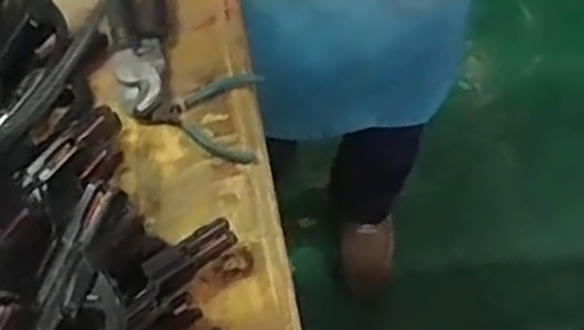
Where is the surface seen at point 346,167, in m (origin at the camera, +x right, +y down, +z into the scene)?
(0.116, 0.005, 1.519)

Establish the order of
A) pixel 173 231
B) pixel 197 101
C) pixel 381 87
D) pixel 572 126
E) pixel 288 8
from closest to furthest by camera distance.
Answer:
pixel 173 231
pixel 197 101
pixel 288 8
pixel 381 87
pixel 572 126

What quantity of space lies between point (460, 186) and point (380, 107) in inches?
23.22

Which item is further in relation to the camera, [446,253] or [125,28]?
[446,253]

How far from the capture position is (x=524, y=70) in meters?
1.989

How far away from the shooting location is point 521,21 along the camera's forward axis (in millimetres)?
1954

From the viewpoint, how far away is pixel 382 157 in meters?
1.492

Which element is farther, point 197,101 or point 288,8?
point 288,8

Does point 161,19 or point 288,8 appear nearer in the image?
point 161,19

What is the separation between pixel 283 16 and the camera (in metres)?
0.856

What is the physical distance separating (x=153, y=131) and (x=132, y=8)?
14.7cm

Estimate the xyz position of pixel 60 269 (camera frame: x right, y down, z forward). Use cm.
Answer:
(-13.6, 6.1, 42.8)

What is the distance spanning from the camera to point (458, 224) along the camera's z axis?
1.463m

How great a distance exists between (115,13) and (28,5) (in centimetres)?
9.4

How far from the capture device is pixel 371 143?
1.509m

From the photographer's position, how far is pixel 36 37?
0.681m

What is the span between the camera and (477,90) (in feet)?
5.638

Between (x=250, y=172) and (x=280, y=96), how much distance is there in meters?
0.318

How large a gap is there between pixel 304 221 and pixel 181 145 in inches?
34.46

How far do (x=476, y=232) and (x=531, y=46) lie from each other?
742 millimetres

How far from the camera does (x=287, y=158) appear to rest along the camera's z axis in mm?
1556

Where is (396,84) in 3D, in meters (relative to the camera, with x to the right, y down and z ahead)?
(0.144, -0.111, 0.978)

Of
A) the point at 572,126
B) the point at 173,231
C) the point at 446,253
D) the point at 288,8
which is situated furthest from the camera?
the point at 572,126
